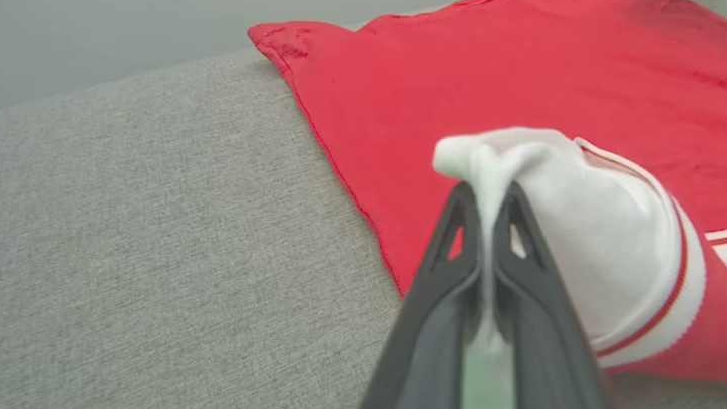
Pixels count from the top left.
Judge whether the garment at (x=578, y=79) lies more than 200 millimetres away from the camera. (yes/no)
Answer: Yes.
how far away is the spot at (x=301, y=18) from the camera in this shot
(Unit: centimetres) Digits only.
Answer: 61.6
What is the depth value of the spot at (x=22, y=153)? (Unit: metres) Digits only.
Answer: 0.324
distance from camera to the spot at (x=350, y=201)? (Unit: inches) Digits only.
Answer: 10.0
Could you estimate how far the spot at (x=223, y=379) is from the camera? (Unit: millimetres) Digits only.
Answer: 204
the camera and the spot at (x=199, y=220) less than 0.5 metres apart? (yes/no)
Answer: Yes.
